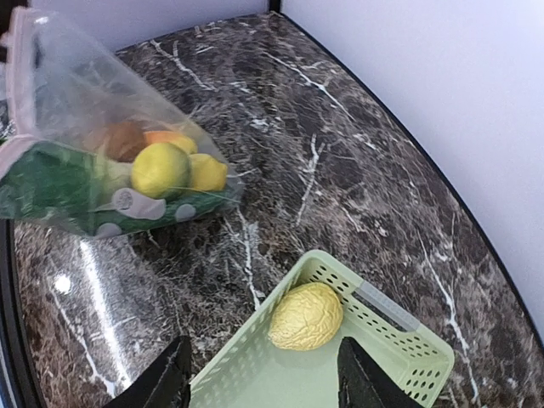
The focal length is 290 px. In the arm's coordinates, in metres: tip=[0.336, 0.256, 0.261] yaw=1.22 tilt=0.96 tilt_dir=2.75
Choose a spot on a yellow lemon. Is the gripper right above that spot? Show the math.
Yellow lemon: at (208, 172)
Spot straight below the gripper: (251, 352)
Error right in the picture ~ -0.058 m
Error up in the picture ~ 0.208 m
Picture right, in the arm's axes = (cos(yaw), sin(yaw)) = (cos(1.22), sin(1.22)) = (0.344, 0.939)
Picture up, in the arm's axes = (-sin(yaw), cos(yaw)) = (-0.939, 0.344)
Move = error right * picture right + error up * picture up = -0.058 * (0.344, 0.939) + 0.208 * (-0.939, 0.344) = (-0.215, 0.017) m
New position = tip + move = (0.336, 0.256) + (-0.215, 0.017) = (0.121, 0.273) m
Distance to move = sqrt((-0.215)**2 + 0.017**2) = 0.216 m
Lined up (within 0.02 m)? 0.216 >= 0.02, so no
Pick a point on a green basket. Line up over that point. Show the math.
Green basket: at (252, 373)
Spot straight below the gripper: (251, 352)
Error right in the picture ~ 0.001 m
Error up in the picture ~ -0.025 m
Picture right, in the arm's axes = (cos(yaw), sin(yaw)) = (cos(1.22), sin(1.22)) = (0.344, 0.939)
Picture up, in the arm's axes = (-sin(yaw), cos(yaw)) = (-0.939, 0.344)
Move = error right * picture right + error up * picture up = 0.001 * (0.344, 0.939) + (-0.025) * (-0.939, 0.344) = (0.024, -0.008) m
New position = tip + move = (0.336, 0.256) + (0.024, -0.008) = (0.360, 0.248) m
Distance to move = sqrt(0.024**2 + (-0.008)**2) = 0.025 m
Lined up to begin with (within 0.02 m)? 0.025 >= 0.02, so no
